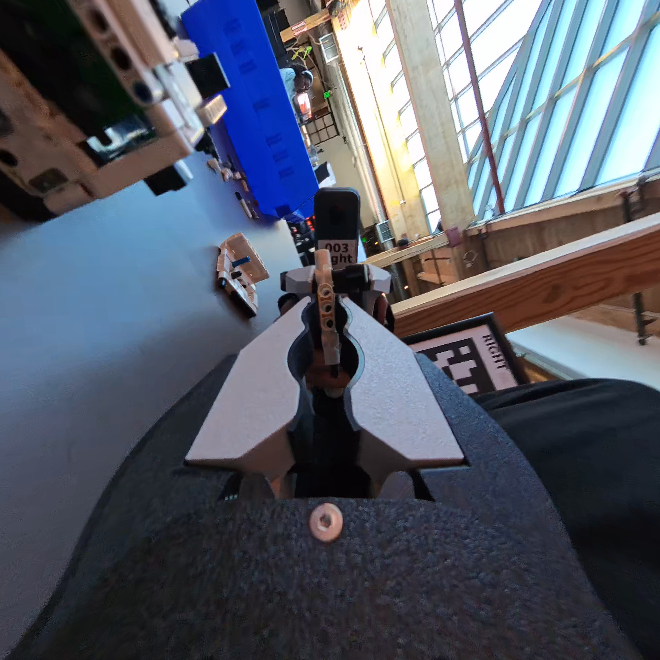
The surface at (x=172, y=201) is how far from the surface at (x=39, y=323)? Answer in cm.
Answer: approx 14 centimetres
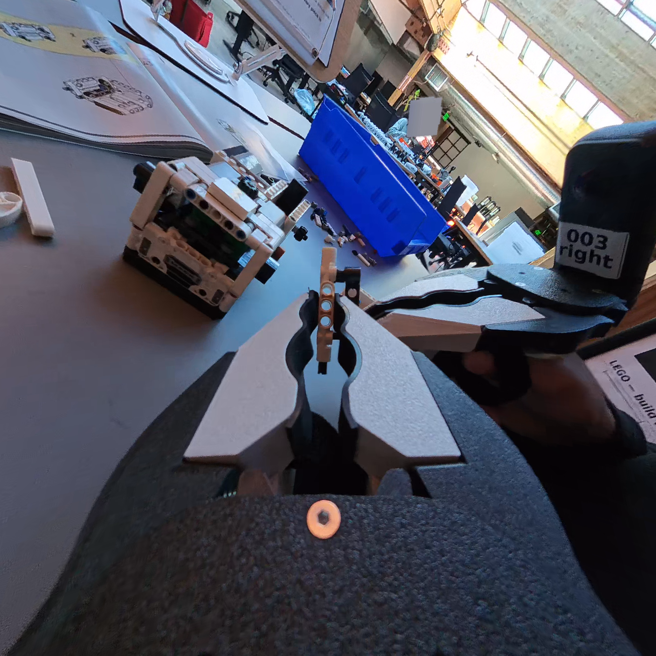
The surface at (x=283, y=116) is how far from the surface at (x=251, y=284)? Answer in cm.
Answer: approx 59 centimetres
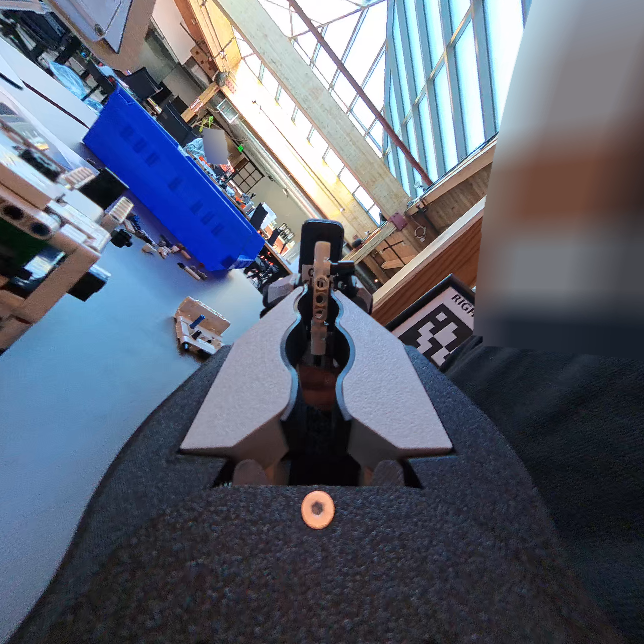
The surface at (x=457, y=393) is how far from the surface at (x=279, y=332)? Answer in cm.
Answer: approx 6 centimetres
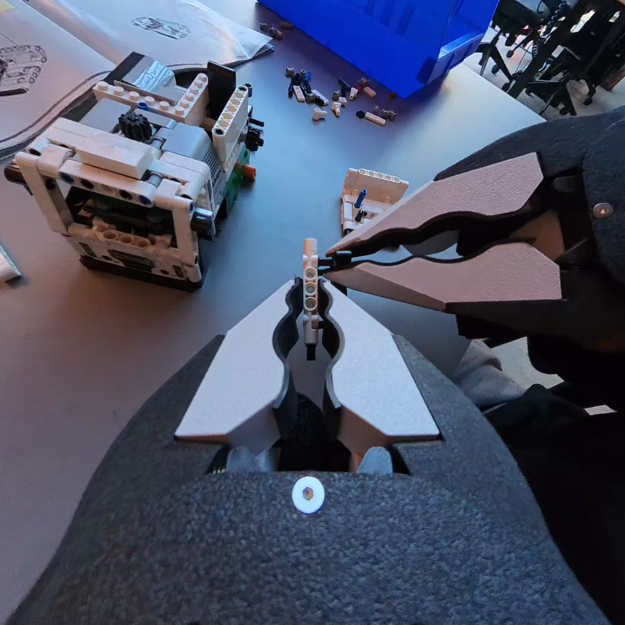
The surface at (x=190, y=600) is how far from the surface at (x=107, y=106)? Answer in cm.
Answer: approx 20 centimetres
